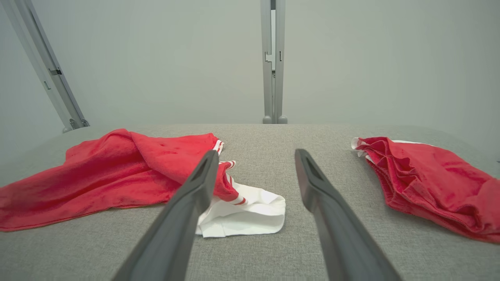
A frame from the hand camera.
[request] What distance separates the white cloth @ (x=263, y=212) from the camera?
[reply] Approximately 0.218 meters.
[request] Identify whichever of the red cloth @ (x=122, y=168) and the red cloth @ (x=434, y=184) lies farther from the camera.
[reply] The red cloth @ (x=122, y=168).
